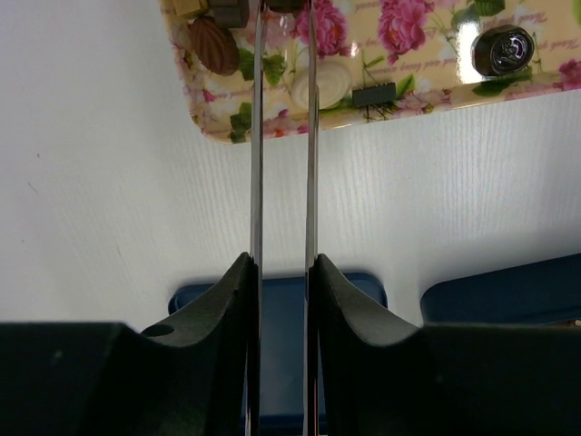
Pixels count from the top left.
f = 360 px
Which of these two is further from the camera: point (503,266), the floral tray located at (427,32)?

point (503,266)

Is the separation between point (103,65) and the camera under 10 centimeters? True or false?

false

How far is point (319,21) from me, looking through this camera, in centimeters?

approx. 21.1 centimeters

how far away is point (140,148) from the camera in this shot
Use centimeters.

approx. 25.6 centimeters

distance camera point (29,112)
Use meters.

approx. 0.252 meters

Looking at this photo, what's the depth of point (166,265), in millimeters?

approx. 298 millimeters

